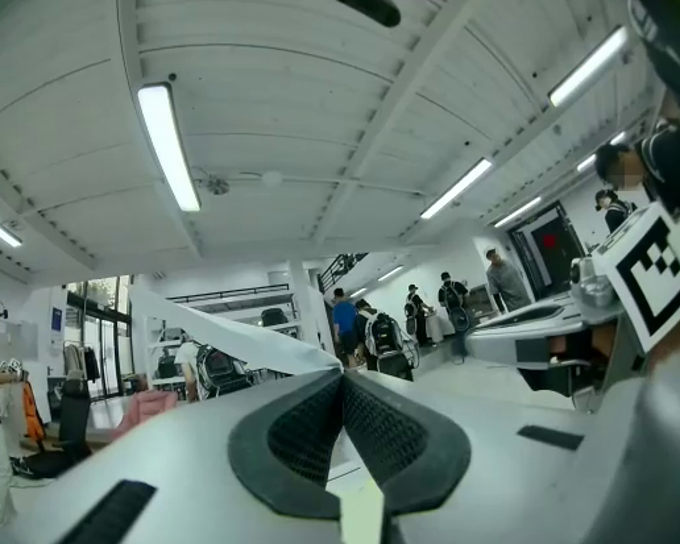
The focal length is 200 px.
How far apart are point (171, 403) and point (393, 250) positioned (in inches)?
175.15

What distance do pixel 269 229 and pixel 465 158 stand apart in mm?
2970

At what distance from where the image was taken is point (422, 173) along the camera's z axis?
2.41 m

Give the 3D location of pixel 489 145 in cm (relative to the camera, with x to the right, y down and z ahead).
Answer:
(196.4, -167.3, 200.0)

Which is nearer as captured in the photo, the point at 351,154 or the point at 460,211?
the point at 351,154

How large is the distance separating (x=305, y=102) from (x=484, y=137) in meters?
2.16

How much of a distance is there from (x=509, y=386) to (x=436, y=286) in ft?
10.66

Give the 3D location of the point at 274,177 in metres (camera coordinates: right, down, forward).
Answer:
(-0.568, -0.835, 1.600)

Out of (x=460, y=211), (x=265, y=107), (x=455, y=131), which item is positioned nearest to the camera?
(x=265, y=107)

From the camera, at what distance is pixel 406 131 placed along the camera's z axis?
173.3cm

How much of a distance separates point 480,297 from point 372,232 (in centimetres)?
277.7

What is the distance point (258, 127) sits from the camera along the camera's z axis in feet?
4.52

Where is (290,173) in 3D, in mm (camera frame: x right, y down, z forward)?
(-528, -1068, 1980)

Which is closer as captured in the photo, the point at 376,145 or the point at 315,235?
the point at 376,145

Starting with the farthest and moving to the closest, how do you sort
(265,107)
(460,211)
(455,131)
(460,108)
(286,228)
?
1. (460,211)
2. (286,228)
3. (455,131)
4. (460,108)
5. (265,107)

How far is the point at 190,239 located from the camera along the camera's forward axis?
7.265 ft

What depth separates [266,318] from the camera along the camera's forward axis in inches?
94.86

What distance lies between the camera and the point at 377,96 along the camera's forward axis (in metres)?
1.34

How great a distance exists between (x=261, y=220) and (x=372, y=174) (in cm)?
159.3

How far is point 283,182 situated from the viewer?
2072 millimetres

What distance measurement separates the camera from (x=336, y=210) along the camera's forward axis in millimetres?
2539

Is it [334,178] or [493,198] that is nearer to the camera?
[334,178]

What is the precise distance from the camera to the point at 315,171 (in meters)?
2.05
